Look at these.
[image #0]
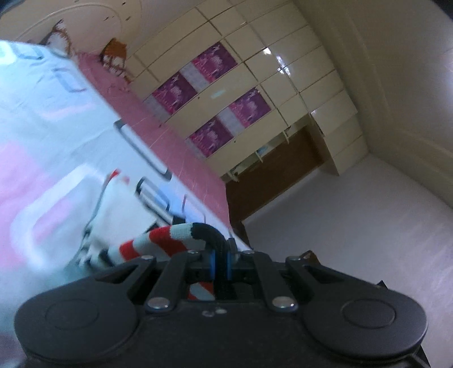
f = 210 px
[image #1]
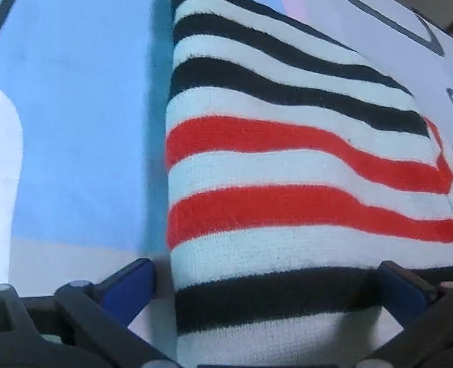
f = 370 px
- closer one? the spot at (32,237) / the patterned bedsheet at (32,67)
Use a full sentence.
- Between the spot at (32,237) and the patterned bedsheet at (32,67), the one that comes first in depth is the spot at (32,237).
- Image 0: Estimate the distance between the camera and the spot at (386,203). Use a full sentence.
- Relative to the camera, the spot at (386,203) sits at a depth of 2.28 meters.
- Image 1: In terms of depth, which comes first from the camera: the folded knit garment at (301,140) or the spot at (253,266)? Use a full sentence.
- The nearer to the camera, of the folded knit garment at (301,140) and the spot at (253,266), is the spot at (253,266).
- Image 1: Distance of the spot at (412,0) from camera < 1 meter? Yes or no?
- No
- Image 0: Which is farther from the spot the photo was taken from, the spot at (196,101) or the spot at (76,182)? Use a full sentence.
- Between the spot at (196,101) and the spot at (76,182), the one lying at greater depth is the spot at (196,101).
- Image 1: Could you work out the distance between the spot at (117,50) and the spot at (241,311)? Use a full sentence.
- The Euclidean distance from the spot at (117,50) to the spot at (241,311) measures 0.15 meters.
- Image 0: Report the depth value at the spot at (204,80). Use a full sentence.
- Measured from the camera, the spot at (204,80) is 2.31 meters away.
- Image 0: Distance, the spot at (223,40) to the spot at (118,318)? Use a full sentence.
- The vector from the spot at (223,40) to the spot at (118,318) has a length of 2.75 meters.
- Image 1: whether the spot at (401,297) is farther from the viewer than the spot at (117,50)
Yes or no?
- No
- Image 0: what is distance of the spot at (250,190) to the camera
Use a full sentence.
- By my estimate, the spot at (250,190) is 3.63 meters from the camera.
